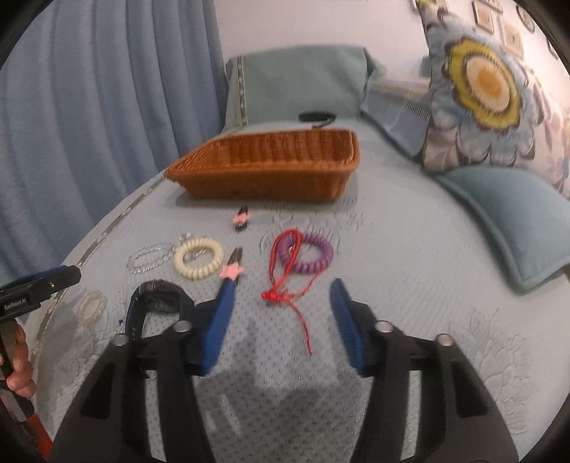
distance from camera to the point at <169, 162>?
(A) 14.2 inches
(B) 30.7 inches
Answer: B
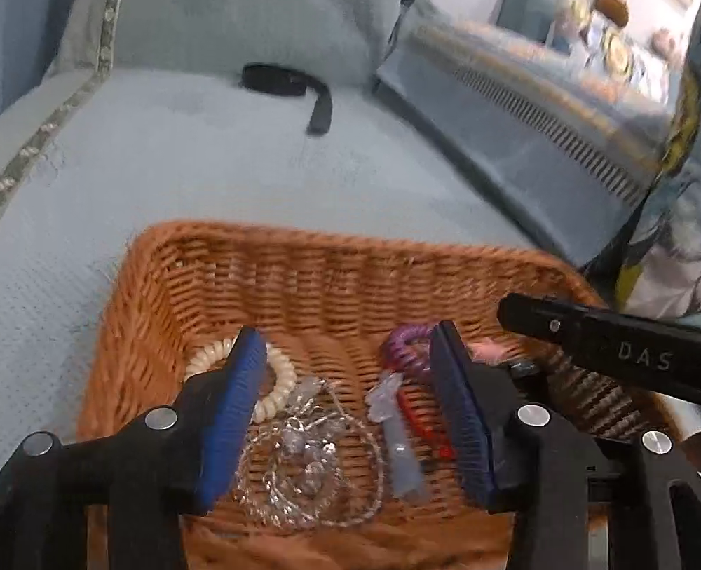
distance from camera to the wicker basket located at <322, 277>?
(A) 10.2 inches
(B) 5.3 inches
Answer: A
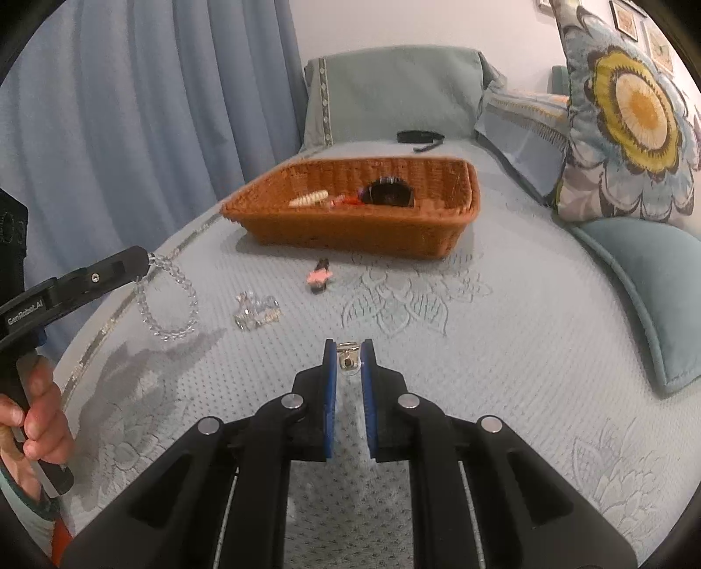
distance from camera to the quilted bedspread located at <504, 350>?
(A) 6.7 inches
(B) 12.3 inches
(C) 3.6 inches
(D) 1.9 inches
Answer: A
